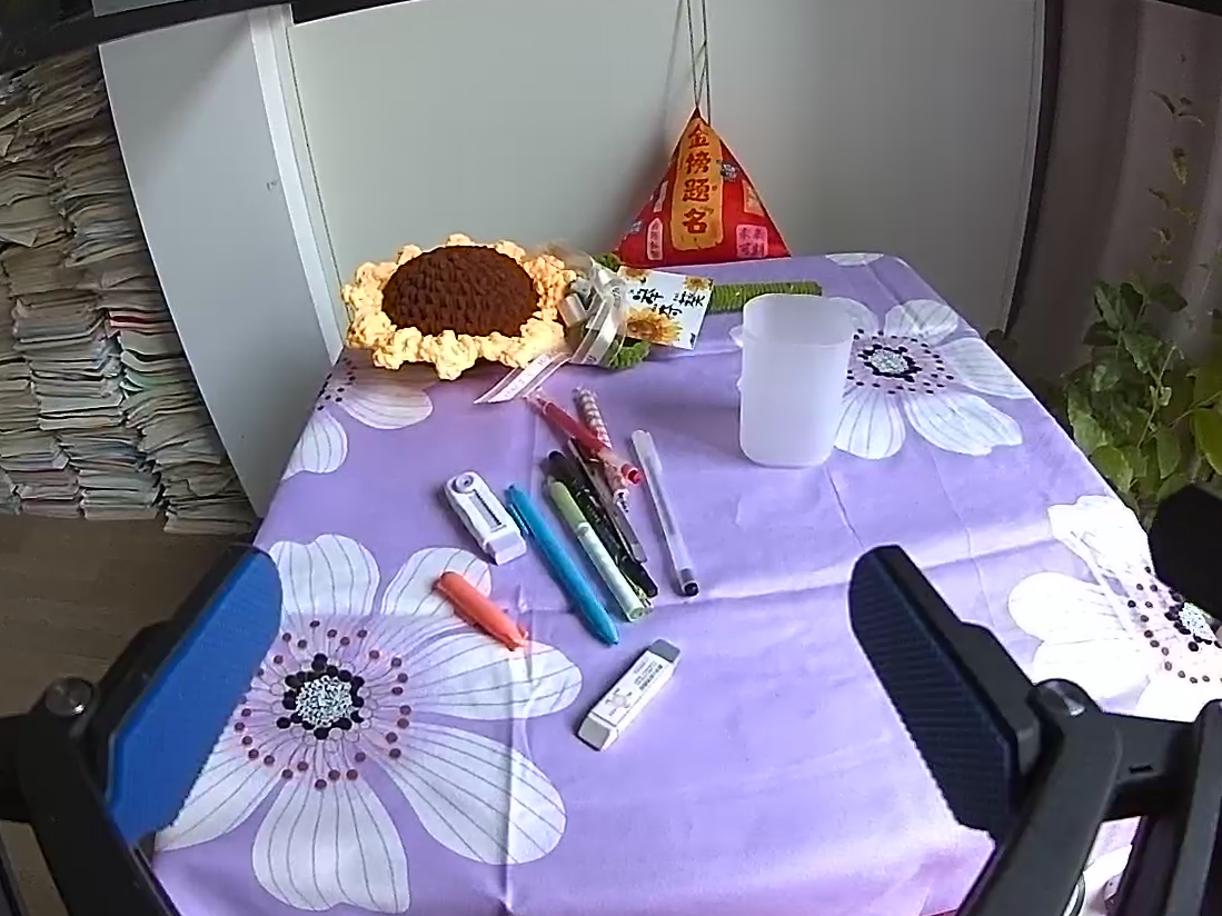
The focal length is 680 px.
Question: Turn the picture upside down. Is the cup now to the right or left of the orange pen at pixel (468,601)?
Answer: left

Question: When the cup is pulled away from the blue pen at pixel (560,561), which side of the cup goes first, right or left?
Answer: right

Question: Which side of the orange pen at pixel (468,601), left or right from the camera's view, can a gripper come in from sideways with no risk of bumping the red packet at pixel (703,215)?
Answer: left

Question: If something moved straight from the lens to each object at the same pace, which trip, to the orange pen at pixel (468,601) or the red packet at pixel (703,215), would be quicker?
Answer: the orange pen

